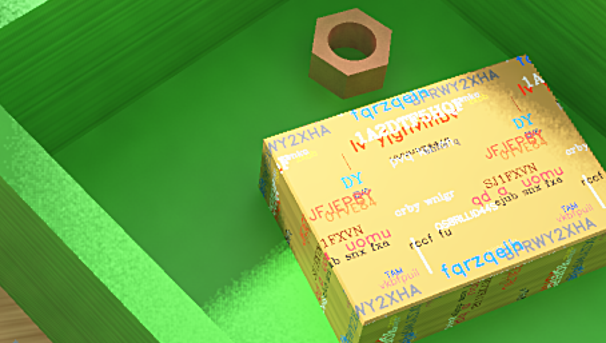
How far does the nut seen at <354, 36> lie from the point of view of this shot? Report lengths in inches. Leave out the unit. 18.1
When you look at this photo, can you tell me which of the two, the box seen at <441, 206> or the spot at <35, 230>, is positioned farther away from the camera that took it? box seen at <441, 206>
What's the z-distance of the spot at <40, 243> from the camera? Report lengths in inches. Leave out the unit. 13.6
